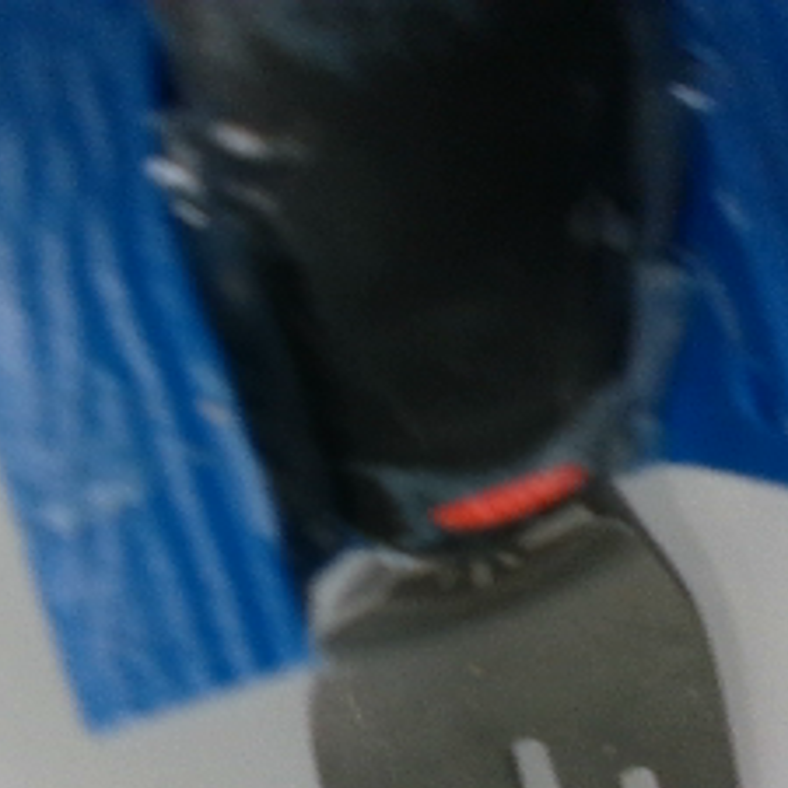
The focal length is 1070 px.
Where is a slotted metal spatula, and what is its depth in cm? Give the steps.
Position in the image: (520, 688)
Edges: (334, 661), (712, 661)
Span in the image = 712 - 334 = 378 px
Physical span ≈ 3.9 cm
Distance = focal length × physical span / span in the image = 1070 × 3.9 / 378 = 11.0 cm
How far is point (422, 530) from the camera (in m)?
0.068
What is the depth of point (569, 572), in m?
0.103
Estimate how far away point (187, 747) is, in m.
0.110
